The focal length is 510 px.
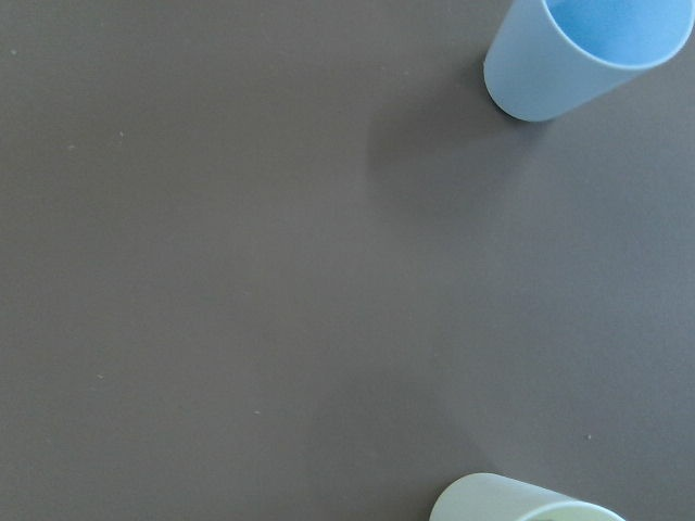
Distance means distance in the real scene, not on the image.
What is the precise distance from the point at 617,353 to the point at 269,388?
7.61 inches

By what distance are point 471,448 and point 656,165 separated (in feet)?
0.666

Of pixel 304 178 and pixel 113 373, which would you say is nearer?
pixel 113 373

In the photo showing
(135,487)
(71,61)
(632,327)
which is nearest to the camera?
(135,487)

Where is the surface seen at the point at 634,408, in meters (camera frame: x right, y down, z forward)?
(0.160, 0.081, 0.280)

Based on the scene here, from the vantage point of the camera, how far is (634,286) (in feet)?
0.956

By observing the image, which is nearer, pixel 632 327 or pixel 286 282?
pixel 286 282

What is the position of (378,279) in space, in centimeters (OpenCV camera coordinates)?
(1.6, 0.9, 27.0)

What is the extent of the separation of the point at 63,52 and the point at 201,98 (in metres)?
0.074

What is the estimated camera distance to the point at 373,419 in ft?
0.850

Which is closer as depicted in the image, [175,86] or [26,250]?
[26,250]

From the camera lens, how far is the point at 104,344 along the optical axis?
24.6 cm

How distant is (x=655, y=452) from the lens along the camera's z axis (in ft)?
0.913

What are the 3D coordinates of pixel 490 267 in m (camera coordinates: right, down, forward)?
(0.079, 0.002, 0.280)

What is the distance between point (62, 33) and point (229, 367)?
0.197 meters

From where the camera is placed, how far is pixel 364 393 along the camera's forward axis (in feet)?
0.854

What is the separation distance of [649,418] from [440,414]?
0.122 metres

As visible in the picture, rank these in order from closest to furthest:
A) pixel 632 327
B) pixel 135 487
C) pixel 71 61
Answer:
pixel 135 487
pixel 71 61
pixel 632 327

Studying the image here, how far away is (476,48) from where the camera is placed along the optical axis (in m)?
0.300

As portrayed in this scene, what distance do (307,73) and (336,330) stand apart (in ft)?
0.470

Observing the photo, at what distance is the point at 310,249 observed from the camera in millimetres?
267

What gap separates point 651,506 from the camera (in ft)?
0.897

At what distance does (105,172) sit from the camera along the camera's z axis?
0.846ft
